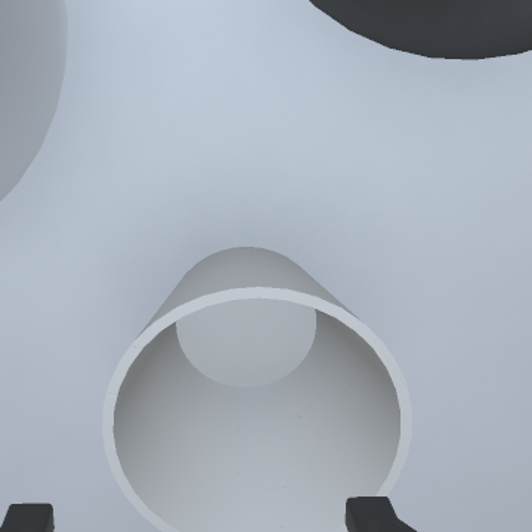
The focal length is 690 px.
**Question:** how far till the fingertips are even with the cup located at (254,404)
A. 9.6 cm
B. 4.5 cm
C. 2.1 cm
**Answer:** A

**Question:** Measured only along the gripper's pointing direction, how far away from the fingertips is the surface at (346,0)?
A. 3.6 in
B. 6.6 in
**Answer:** A

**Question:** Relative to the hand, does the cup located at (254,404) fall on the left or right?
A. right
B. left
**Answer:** A

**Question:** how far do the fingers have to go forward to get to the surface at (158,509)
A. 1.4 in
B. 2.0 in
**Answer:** A

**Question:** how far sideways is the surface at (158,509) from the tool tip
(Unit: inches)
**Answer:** left 0.4 in

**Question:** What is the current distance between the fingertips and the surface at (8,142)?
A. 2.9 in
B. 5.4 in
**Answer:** B

